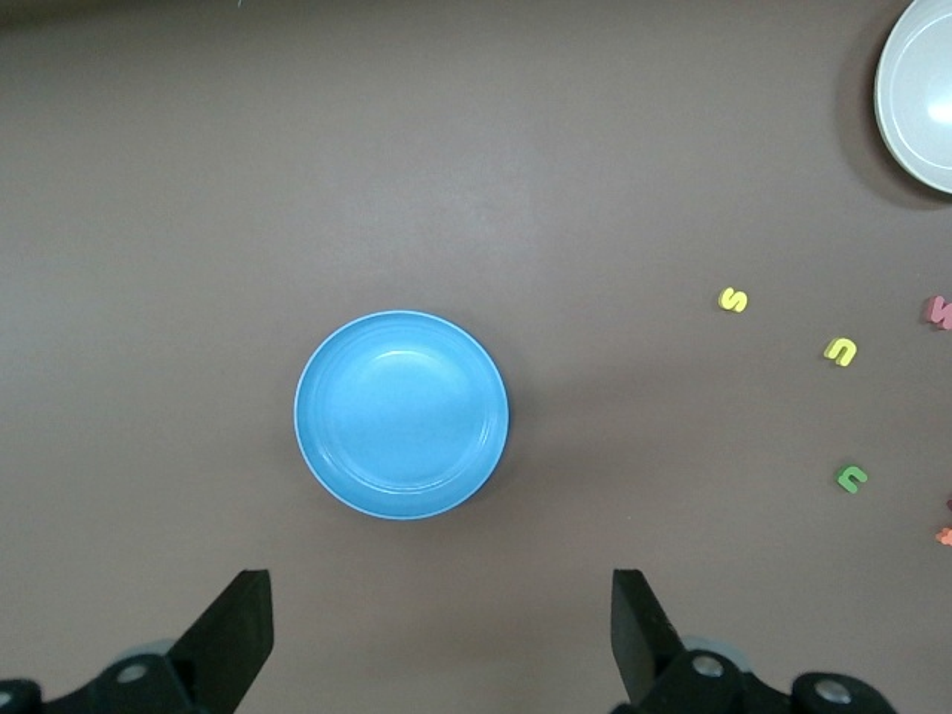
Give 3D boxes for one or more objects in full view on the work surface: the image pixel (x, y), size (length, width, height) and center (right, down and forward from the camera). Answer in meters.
blue plate: [399, 414]; [0.194, 0.191, 0.018]; [-0.070, 0.055, 0.548] m

